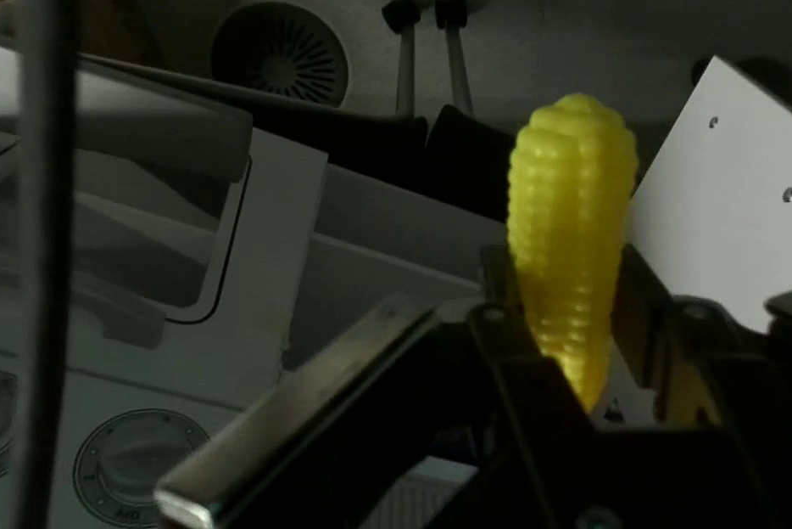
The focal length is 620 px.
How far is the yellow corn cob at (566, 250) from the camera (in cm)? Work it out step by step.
Actual span ≈ 2.8 cm
Edges: (507, 243), (620, 258)
Span in pixels = √((620 - 507)² + (258 - 243)²) = 114 px
Distance = focal length · actual span / span in pixels = 620 · 2.8 / 114 = 15.2 cm
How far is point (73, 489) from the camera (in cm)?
25.6
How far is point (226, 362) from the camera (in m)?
0.347
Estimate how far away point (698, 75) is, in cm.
106.0
